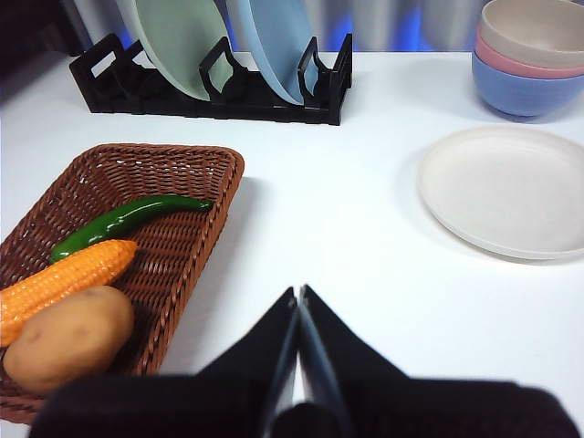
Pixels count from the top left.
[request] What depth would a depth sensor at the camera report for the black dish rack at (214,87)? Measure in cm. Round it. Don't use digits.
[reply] Sixty centimetres.
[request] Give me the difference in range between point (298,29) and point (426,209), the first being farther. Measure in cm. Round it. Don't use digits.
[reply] Seventeen centimetres.
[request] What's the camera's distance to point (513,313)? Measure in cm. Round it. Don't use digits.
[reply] Thirty-five centimetres.
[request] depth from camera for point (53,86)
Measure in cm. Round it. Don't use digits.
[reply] Seventy-five centimetres.
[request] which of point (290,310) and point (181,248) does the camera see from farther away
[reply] Point (181,248).
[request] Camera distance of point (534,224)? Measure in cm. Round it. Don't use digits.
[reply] Forty-one centimetres.
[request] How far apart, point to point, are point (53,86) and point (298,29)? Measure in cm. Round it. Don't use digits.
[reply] Forty-seven centimetres.
